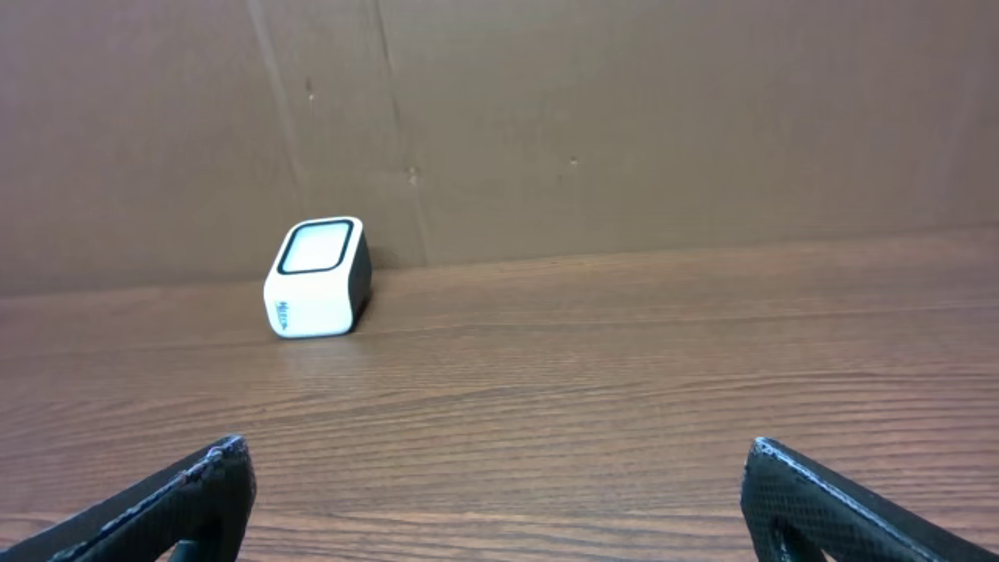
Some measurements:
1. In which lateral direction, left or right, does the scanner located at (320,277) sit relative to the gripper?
Left
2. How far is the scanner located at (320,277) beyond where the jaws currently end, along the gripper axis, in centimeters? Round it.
39 centimeters
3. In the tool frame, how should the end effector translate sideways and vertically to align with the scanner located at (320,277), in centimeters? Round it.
Left: 18 centimeters; down: 14 centimeters
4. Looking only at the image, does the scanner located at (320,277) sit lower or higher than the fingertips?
Higher
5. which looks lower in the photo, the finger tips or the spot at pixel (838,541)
The spot at pixel (838,541)
